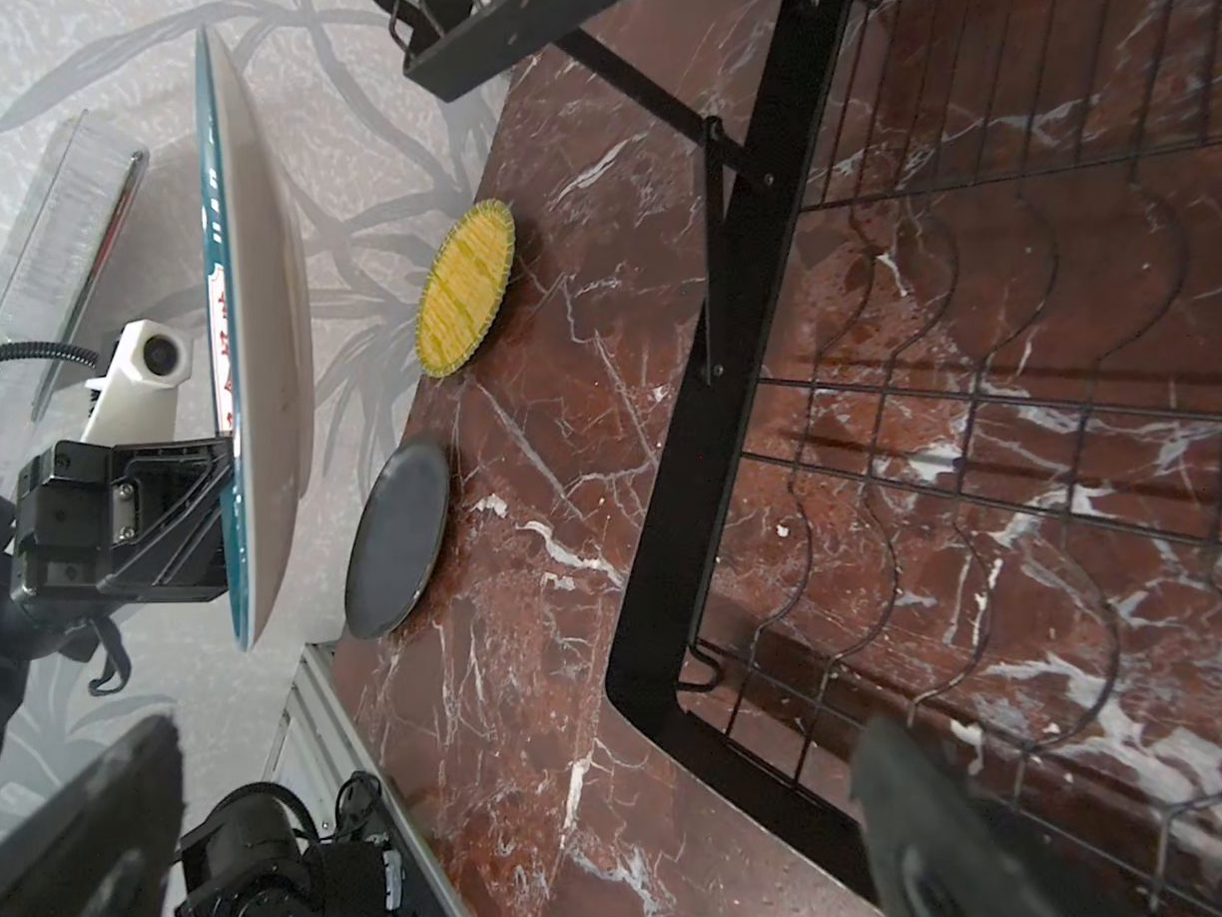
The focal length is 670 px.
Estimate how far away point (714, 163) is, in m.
0.319
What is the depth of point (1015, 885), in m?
0.065
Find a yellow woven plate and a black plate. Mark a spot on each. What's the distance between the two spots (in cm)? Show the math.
Yellow woven plate: pixel (467, 287), depth ≈ 70.9 cm
Black plate: pixel (399, 535), depth ≈ 66.4 cm
Difference in the image plane ≈ 24.1 cm
Depth difference = 70.9 − 66.4 = 4.5 cm
Distance = √(difference in the image plane² + depth difference²) = √(24.1² + 4.5²) = 24.5 cm
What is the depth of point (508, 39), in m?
0.189
